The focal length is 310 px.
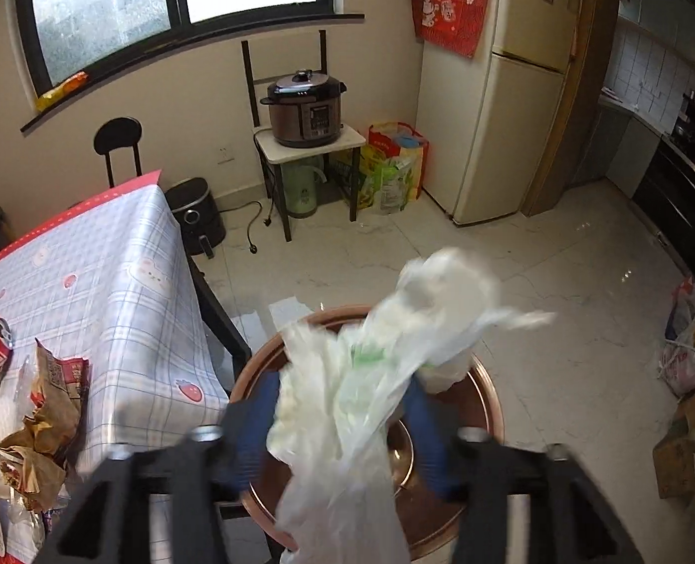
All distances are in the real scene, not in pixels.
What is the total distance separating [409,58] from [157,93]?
118.5 cm

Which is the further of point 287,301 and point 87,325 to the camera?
point 287,301

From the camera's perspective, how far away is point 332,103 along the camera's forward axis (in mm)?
952

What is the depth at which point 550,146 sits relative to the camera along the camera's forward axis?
1.174m

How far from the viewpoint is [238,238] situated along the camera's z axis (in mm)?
1384

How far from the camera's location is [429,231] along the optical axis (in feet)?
4.637

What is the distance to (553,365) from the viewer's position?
99.3 cm

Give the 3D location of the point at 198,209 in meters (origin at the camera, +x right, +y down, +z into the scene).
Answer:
(-0.628, -0.315, 1.171)

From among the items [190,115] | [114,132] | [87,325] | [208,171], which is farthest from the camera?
[208,171]

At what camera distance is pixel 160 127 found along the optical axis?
103.1 cm

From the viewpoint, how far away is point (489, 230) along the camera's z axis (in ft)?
4.724

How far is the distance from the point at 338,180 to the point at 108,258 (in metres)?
1.248

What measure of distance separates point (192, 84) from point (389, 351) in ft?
4.499

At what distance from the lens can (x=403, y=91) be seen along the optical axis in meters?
1.376

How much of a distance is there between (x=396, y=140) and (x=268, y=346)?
4.490 feet

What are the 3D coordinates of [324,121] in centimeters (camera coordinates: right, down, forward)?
(-7.6, -57.4, 98.6)

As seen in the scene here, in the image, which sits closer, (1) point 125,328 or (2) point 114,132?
(1) point 125,328
